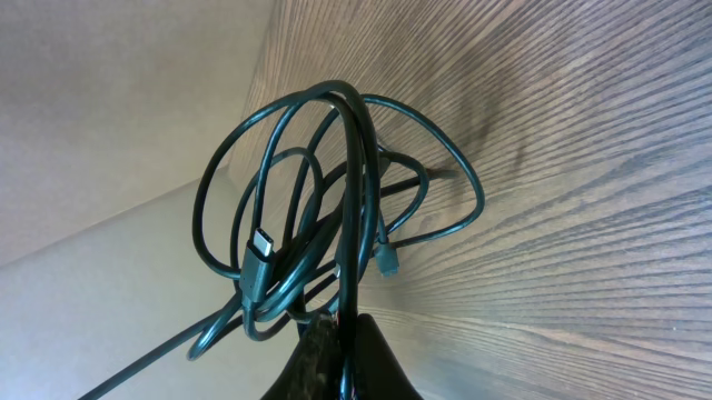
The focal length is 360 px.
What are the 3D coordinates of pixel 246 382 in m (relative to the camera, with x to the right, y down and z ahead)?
(-0.252, 0.437, 0.850)

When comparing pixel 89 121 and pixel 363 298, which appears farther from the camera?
pixel 363 298

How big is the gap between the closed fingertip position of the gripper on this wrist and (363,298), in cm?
49.9

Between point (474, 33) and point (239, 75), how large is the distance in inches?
13.28

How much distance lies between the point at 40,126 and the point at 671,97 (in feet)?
1.563

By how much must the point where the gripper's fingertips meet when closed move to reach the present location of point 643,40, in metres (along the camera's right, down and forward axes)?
(0.127, -0.104, 0.061)

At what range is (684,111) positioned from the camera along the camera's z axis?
0.157 m

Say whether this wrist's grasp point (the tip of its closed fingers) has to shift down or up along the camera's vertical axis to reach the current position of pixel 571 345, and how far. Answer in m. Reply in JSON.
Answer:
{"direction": "down", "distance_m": 0.079}

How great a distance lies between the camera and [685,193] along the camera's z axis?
0.563ft

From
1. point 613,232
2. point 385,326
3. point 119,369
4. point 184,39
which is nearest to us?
point 613,232

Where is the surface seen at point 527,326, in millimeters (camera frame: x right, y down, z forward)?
(149, 109, 306)

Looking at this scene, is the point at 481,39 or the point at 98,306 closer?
the point at 481,39

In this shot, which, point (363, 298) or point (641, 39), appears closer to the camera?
point (641, 39)

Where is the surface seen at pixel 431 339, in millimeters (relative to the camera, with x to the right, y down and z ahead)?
(101, 181, 463)

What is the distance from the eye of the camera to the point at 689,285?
19.1cm

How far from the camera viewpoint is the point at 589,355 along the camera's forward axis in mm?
269

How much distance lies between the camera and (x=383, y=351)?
0.071 m

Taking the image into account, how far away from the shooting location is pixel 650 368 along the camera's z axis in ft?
0.767

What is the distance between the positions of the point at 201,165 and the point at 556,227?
0.700 meters

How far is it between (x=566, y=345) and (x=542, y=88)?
0.671 ft

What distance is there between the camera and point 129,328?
78.0 centimetres

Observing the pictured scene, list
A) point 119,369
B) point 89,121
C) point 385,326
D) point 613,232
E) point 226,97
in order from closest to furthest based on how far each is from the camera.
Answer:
point 613,232 < point 89,121 < point 226,97 < point 385,326 < point 119,369

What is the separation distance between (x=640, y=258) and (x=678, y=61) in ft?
0.359

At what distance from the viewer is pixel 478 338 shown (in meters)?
0.373

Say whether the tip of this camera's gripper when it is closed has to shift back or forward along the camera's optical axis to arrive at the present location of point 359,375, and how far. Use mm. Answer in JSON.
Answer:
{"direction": "back", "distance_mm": 29}

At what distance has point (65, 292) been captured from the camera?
0.747 meters

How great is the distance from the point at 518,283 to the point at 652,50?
18.9 cm
